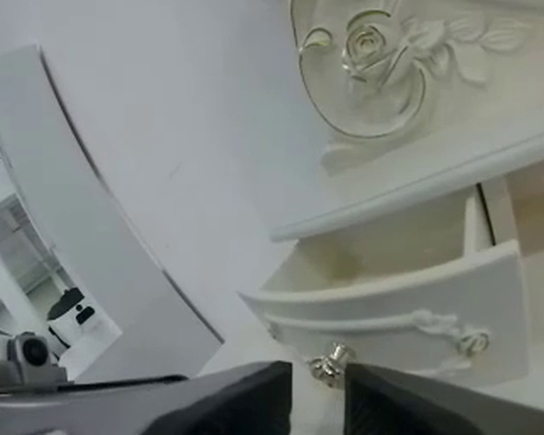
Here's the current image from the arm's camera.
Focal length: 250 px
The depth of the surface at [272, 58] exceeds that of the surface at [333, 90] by 6.1 centimetres.
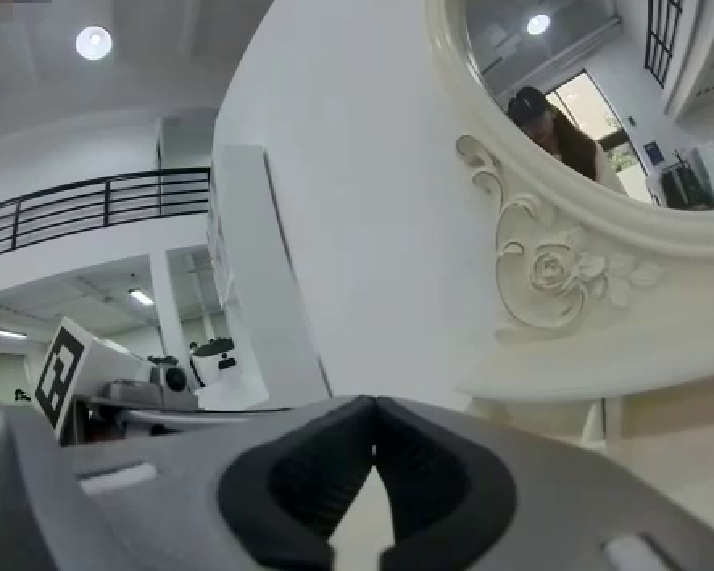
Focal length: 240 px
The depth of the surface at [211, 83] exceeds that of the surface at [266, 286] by 221.1 centimetres.
